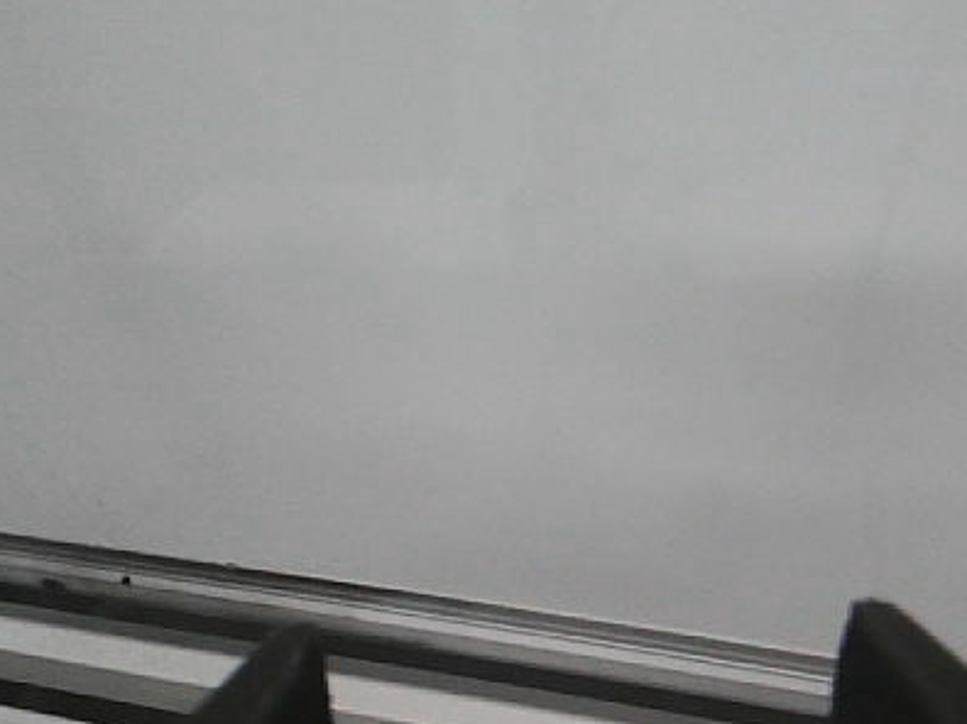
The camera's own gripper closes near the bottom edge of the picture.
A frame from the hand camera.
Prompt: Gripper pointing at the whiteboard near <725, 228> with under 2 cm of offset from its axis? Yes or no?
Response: no

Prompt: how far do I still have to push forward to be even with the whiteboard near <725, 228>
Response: approx. 13.2 cm

